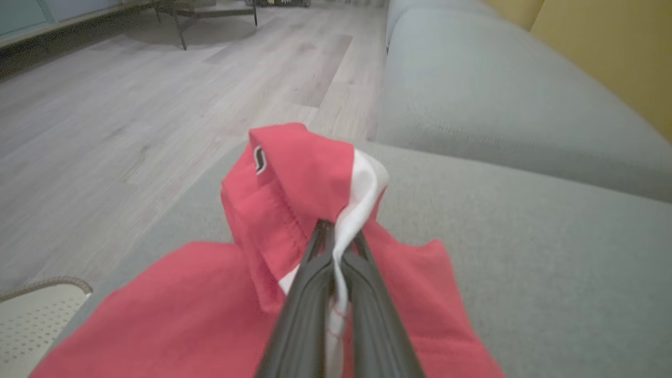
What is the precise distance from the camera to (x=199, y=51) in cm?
148.0

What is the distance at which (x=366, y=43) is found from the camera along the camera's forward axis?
6.048 feet

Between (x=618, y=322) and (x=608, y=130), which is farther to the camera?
(x=608, y=130)

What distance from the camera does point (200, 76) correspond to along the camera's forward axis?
1.25 m

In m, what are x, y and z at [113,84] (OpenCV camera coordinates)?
(-1.035, -0.539, 1.144)

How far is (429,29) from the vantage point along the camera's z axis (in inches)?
31.67

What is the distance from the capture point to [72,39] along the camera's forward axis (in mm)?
1527

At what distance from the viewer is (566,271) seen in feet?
0.64

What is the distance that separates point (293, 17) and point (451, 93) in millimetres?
2349

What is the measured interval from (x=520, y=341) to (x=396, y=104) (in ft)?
1.62

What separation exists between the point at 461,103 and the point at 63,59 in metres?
2.02

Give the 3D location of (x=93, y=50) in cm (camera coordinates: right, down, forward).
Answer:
(-141.6, -87.6, 141.0)

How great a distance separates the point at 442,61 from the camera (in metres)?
0.59

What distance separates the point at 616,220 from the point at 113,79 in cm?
175.6

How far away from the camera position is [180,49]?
1490mm

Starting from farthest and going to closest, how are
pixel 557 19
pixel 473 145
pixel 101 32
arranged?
pixel 101 32 → pixel 557 19 → pixel 473 145

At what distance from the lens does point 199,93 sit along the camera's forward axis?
1.13m

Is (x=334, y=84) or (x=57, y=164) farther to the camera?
(x=334, y=84)

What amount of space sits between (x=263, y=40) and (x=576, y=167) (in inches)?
74.20

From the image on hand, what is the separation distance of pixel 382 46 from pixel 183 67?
131.0 centimetres

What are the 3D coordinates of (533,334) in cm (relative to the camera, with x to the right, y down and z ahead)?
(12.7, 8.6, 16.0)

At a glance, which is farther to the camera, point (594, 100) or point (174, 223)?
point (594, 100)

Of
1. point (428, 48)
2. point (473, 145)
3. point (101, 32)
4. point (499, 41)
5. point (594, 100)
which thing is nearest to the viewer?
point (473, 145)
